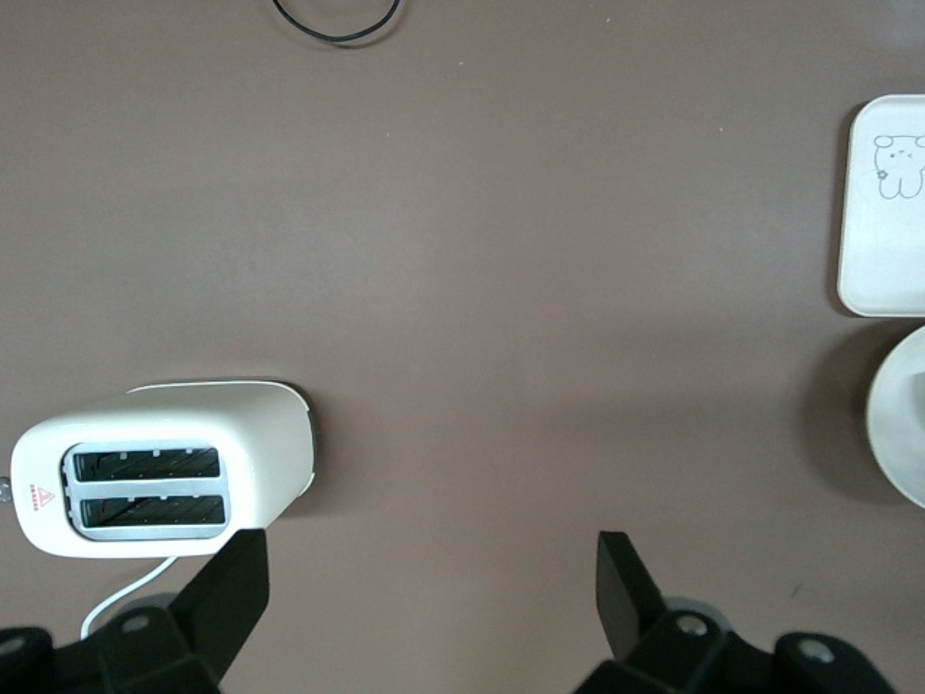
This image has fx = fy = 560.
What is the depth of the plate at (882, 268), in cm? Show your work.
Physical size ≈ 22.3 cm
Opposite edges: (881, 97), (881, 315)
Apparent size = 315 − 97 = 218 px
Distance from the camera = focal length × physical size / apparent size = 560 × 22.3 / 218 = 57.3 cm
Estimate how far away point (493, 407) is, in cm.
62.3
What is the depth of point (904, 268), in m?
0.585
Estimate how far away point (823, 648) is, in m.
0.095
